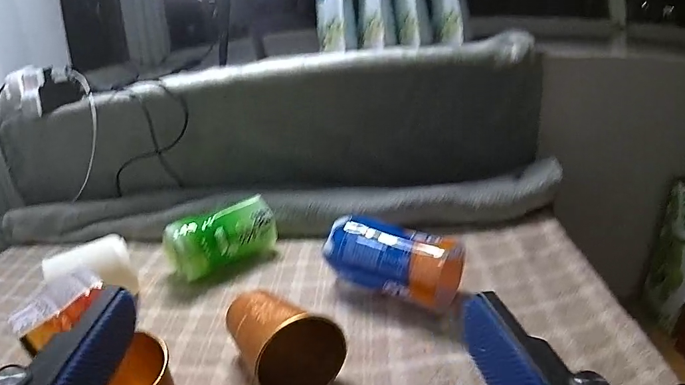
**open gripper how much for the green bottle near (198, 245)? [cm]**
Approximately 5.8 cm.

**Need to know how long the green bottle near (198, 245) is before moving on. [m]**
around 0.127 m

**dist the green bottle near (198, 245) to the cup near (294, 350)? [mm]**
It comes to 167 mm.

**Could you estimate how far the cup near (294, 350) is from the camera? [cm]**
Somewhere near 30.2 cm.

